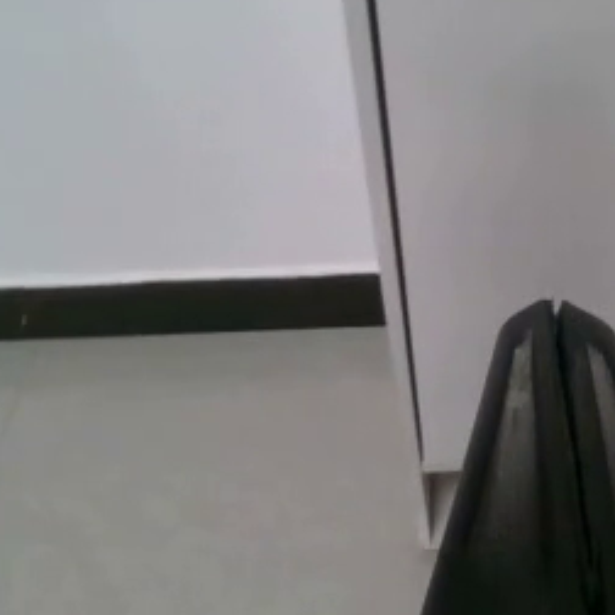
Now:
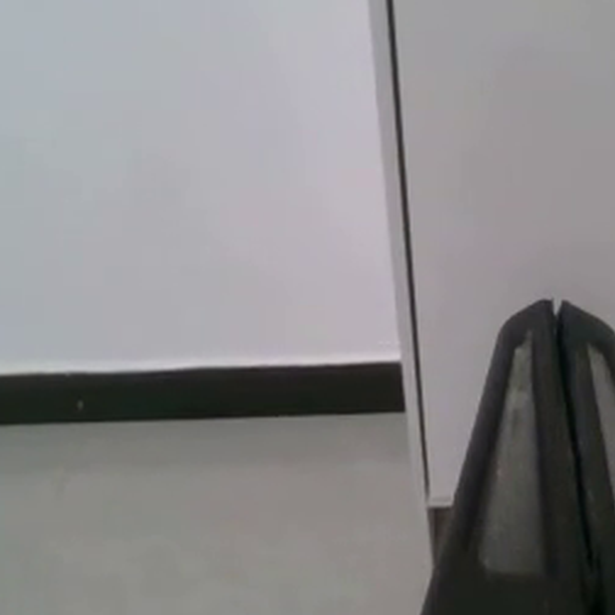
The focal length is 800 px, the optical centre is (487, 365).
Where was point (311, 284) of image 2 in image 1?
[279, 187]
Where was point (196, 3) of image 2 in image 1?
out of view
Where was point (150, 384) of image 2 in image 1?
[100, 300]
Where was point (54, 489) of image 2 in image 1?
[3, 420]
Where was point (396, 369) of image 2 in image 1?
[383, 282]
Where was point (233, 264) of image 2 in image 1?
[184, 165]
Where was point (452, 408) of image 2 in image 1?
[449, 377]
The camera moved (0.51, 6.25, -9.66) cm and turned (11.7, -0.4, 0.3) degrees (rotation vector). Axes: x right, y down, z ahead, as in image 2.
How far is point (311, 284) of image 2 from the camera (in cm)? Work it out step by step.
Same point in image 1: (279, 187)
Lens distortion: small
Corrected for the turn = (279, 187) rotated by (-11.7, 0.4, -0.3) degrees = (289, 354)
Shift in y = 354 - 284 = 70 px
Pixels from centre = 354 - 365 = -11 px
Depth = (focal length × move down - pixels from centre × move ahead) / shift = (800 × 6.25 - (-11) × (-9.66)) / 70 = (5000 - 106.26) / 70 = 4893.74 / 70 = 69.9 cm
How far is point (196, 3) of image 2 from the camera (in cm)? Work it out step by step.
Same point in image 1: out of view, so can't triangulate
Estimated depth ≈ 55.4 cm
